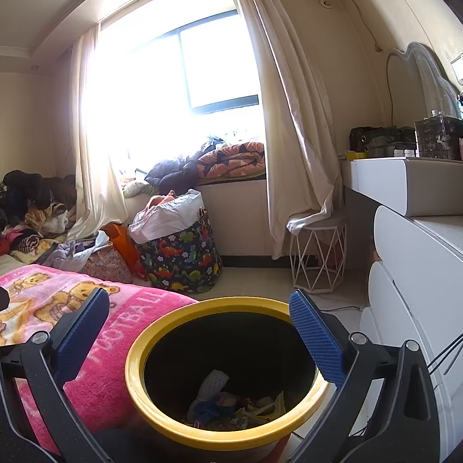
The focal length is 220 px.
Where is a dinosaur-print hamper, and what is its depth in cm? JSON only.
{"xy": [183, 260], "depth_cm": 133.6}
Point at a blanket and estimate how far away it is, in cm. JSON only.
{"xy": [244, 158], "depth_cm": 146.7}
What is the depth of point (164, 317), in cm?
35.0
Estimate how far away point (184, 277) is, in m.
1.376
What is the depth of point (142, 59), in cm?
225.0
